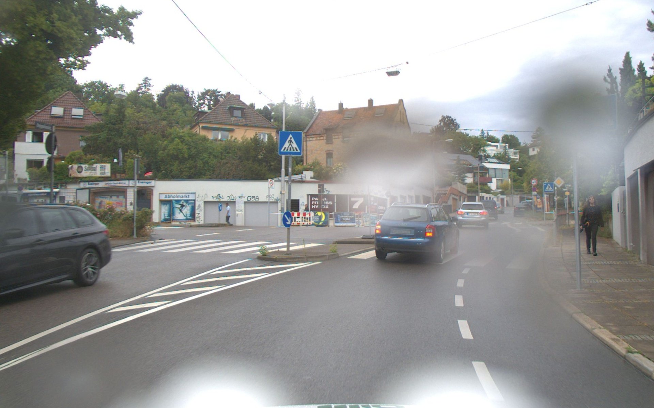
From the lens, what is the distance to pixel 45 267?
896 centimetres

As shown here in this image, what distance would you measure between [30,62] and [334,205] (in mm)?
32296

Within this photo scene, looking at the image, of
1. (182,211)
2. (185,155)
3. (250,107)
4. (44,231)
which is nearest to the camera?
(44,231)

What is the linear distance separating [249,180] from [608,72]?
26696 millimetres

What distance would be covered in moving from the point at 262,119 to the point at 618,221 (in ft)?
161

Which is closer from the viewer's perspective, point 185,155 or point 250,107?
point 185,155

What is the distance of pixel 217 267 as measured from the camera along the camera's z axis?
12.4 meters

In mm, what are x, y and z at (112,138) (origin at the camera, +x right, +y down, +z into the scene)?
(-19347, -5219, 48334)

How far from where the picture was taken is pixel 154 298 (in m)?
8.39

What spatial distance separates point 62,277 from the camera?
366 inches

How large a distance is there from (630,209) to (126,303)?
1388cm

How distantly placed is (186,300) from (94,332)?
2.13 metres

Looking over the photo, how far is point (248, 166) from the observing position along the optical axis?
46.1 metres

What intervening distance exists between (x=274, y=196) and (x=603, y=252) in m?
29.2

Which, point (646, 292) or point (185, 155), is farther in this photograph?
point (185, 155)

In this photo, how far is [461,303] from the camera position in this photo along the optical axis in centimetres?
846

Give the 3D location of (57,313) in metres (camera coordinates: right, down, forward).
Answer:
(-3.70, 1.45, 7.41)

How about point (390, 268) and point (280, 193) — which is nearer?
point (390, 268)

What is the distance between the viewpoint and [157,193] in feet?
137

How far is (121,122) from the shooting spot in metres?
49.6

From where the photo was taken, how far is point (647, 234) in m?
13.2

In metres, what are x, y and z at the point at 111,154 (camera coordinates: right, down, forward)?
(-19.30, -3.84, 48.17)

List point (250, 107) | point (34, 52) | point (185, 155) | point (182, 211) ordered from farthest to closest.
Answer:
point (250, 107), point (185, 155), point (182, 211), point (34, 52)
